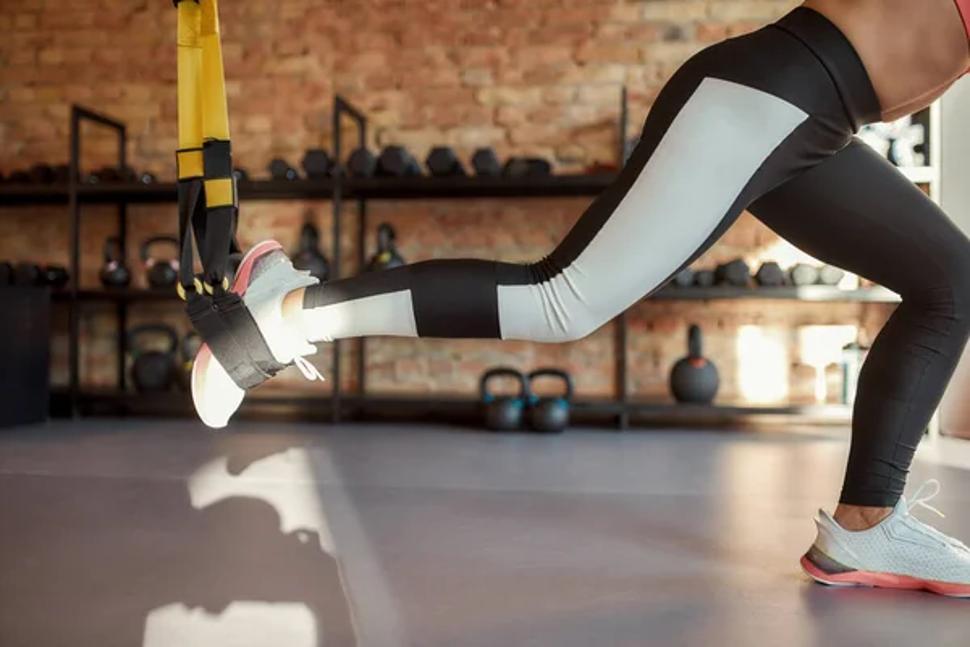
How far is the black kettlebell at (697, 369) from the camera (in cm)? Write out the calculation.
Edge pixels: (694, 323), (694, 404)
Physical span ≈ 37.2 cm
Span in pixels = 404 − 323 = 81 px
Focal length ≈ 780 px
Distance from the camera = focal length × physical span ÷ span in pixels = 780 × 37.2 ÷ 81 = 358.2 cm
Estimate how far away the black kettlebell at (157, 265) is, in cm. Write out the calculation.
Edge pixels: (159, 234), (158, 290)
Physical span ≈ 27.3 cm
Span in pixels = √((159 − 158)² + (290 − 234)²) = 56 px
Distance from the camera = focal length × physical span ÷ span in pixels = 780 × 27.3 ÷ 56 = 380.2 cm
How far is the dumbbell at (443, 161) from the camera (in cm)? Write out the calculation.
Edge pixels: (425, 163), (461, 163)
Physical span ≈ 16.5 cm
Span in pixels = 461 − 425 = 36 px
Distance from the camera = focal length × physical span ÷ span in pixels = 780 × 16.5 ÷ 36 = 357.5 cm
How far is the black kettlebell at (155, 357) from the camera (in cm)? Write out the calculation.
Edge pixels: (153, 323), (153, 392)
Physical span ≈ 34.1 cm
Span in pixels = 392 − 323 = 69 px
Distance from the camera = focal length × physical span ÷ span in pixels = 780 × 34.1 ÷ 69 = 385.5 cm
